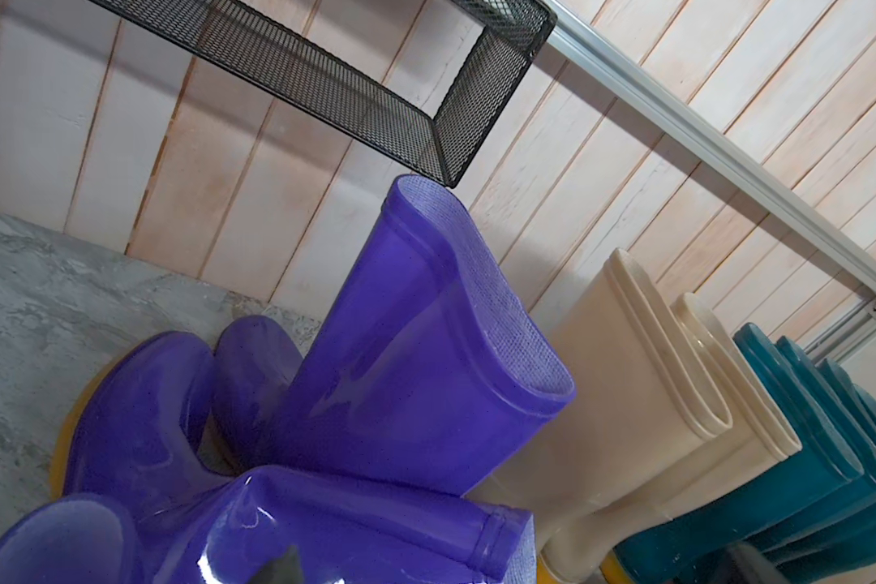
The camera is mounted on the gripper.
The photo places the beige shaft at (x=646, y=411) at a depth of 377 mm.
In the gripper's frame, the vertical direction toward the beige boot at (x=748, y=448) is down.
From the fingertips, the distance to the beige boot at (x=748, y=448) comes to 369 mm.
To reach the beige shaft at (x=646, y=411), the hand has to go right.
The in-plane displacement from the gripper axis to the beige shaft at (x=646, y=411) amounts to 94 mm right and 169 mm down.
